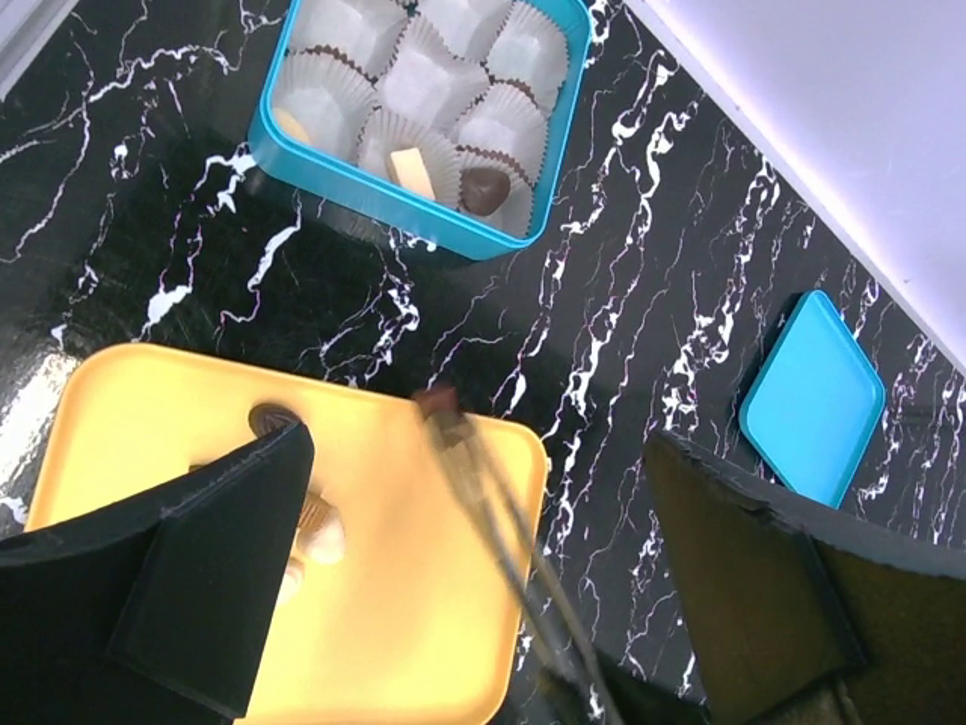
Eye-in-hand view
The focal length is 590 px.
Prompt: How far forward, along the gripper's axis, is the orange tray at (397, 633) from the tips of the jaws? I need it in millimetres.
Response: 38 millimetres

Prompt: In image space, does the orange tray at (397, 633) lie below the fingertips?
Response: yes

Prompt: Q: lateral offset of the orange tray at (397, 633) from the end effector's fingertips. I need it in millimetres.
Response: 57 millimetres to the left

